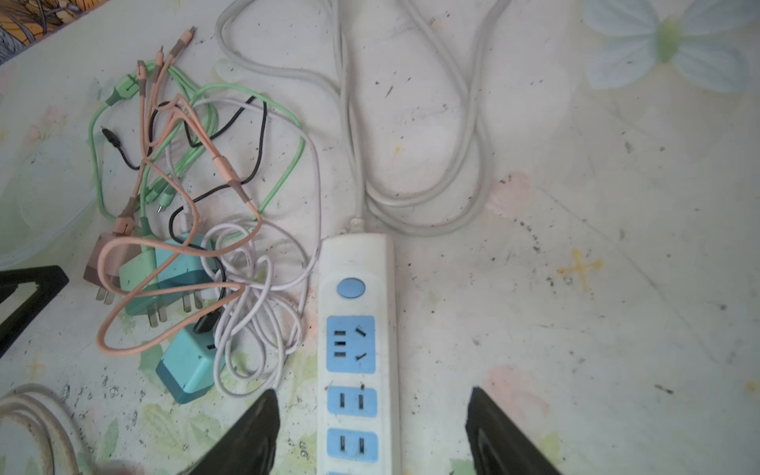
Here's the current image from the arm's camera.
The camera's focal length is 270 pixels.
(1) Suppose the photo is turned upside down. Does the two-slot socket end up nearer the bottom than the power strip?
Solution: no
(2) If pixels are streamed from the bottom row upward, does the two-slot socket arrive after the power strip?
Solution: no
